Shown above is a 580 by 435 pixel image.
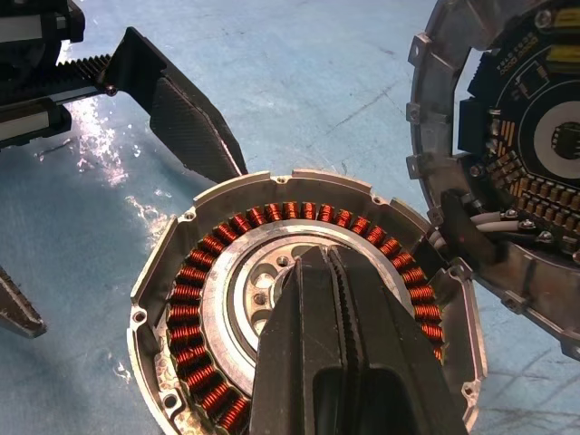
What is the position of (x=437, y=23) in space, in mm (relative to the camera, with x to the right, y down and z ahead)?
(40, -51, 93)

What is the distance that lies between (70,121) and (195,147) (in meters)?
0.053

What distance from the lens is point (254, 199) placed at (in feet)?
0.373

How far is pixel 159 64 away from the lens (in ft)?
0.443

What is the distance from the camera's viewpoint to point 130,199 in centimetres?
15.7

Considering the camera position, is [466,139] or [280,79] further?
[280,79]

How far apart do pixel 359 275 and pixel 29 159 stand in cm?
16.5

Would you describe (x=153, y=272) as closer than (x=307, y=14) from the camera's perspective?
Yes

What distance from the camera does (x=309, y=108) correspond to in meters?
0.211

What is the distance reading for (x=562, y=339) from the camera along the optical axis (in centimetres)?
8.1

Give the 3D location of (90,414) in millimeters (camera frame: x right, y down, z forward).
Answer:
(-59, 60, 107)

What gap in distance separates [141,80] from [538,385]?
0.605 ft

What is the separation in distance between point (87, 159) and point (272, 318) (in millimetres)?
143

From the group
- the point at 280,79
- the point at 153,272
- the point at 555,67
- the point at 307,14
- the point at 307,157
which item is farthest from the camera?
the point at 307,14

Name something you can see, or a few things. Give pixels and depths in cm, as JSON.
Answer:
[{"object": "lid", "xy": [507, 163], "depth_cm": 8.9}]

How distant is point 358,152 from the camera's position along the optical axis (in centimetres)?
18.9

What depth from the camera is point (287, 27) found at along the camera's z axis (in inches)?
10.85

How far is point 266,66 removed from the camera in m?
0.236
